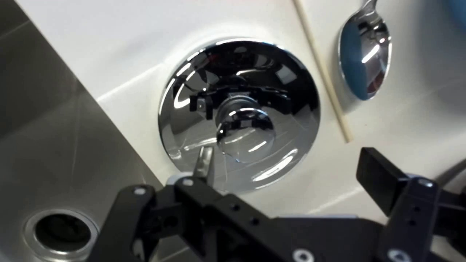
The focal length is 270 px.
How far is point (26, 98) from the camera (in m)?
0.375
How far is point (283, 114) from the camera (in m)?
0.214
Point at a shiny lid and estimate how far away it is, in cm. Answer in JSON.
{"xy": [295, 134], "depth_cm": 22.6}
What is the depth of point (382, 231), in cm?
8.0
